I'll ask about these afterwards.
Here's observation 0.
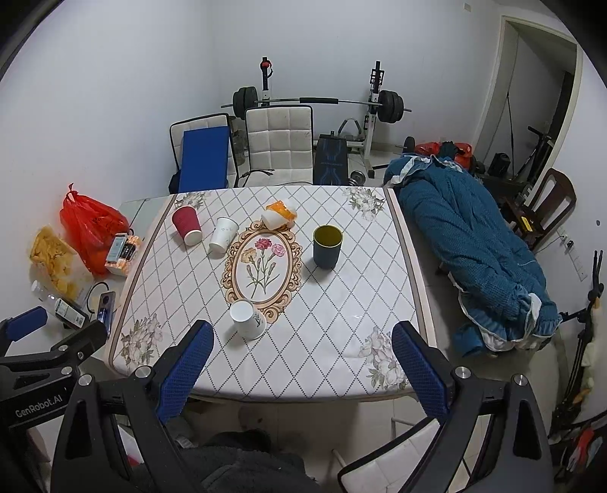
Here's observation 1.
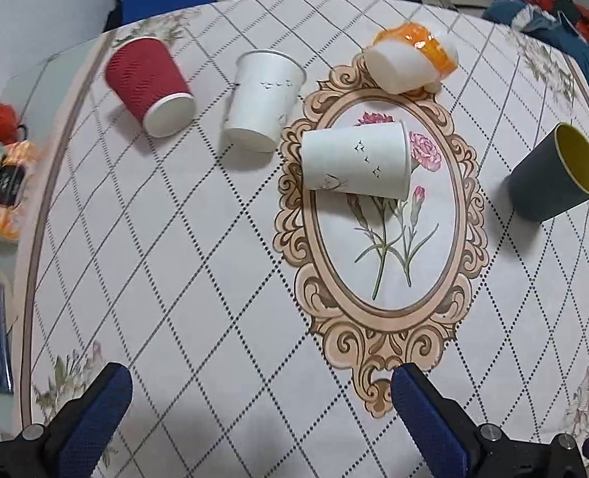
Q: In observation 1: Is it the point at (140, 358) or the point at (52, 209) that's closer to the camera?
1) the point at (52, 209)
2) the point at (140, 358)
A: 2
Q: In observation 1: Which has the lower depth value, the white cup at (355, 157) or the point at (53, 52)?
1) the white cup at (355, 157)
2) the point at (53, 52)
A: 1
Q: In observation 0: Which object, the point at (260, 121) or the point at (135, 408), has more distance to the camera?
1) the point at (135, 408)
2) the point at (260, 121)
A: 2
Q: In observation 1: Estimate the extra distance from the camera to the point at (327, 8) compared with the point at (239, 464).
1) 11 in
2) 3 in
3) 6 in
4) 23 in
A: 3
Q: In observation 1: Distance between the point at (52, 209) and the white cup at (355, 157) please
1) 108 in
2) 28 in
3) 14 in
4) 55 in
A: 3
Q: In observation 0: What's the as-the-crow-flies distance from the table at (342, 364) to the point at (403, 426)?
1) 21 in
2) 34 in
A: 2
